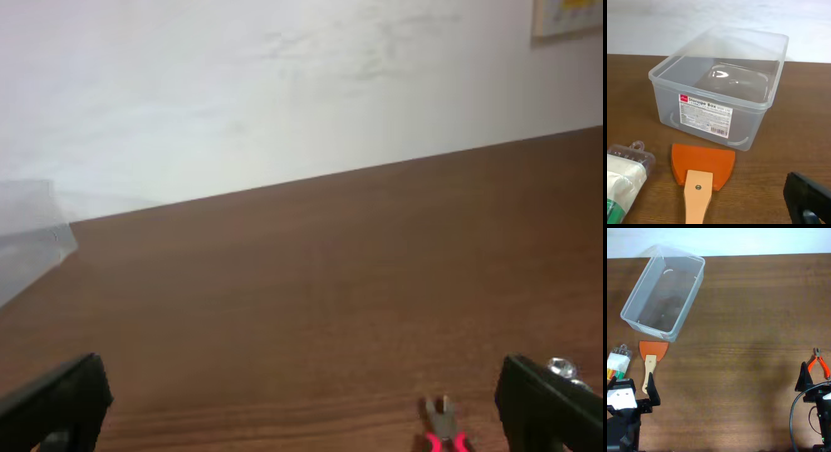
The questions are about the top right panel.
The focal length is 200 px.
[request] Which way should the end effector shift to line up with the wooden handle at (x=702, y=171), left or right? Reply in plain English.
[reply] The lateral correction needed for the wooden handle at (x=702, y=171) is to the right.
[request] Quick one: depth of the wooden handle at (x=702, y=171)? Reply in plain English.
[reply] Relative to the camera, the wooden handle at (x=702, y=171) sits at a depth of 10.7 inches.
